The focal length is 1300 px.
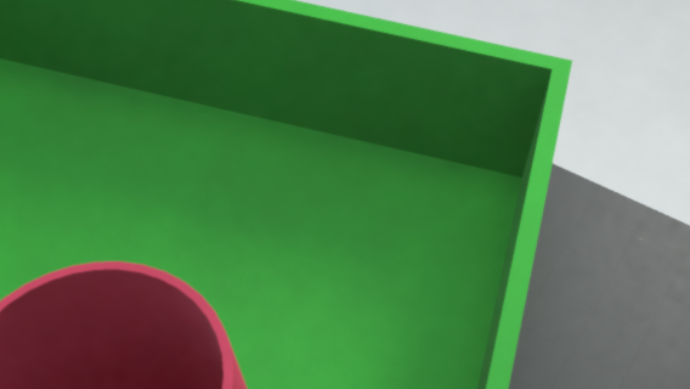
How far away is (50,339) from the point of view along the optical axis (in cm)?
42.9

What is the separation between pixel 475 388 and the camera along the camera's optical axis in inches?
20.81

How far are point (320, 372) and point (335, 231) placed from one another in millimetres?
72

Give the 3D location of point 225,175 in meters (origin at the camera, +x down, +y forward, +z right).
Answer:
(-0.009, 0.588, -0.054)

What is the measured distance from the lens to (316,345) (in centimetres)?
53.6

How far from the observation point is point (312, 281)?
556 mm

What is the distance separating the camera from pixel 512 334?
46.0 centimetres

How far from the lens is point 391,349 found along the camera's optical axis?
0.537 meters

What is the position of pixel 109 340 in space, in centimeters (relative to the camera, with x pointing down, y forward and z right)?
(5.0, 44.3, -8.1)

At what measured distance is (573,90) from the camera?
1.844 m

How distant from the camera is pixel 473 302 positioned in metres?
0.555

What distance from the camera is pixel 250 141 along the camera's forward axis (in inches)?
23.69

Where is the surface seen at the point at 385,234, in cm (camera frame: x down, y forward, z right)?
(1.7, 57.4, 1.8)
